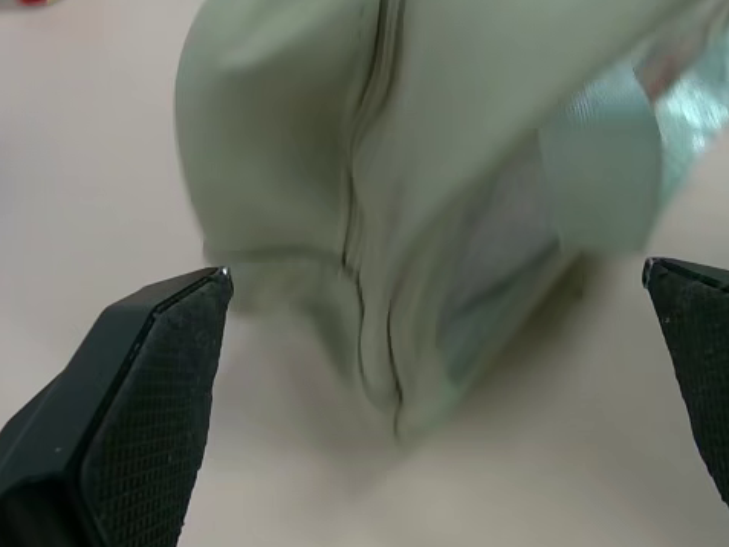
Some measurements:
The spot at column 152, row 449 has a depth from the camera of 7 centimeters.
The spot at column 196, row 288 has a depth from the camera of 9 centimeters.
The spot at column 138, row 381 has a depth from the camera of 7 centimeters.
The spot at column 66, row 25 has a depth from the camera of 48 centimeters.
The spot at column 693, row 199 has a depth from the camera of 25 centimeters.
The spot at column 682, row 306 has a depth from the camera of 9 centimeters.
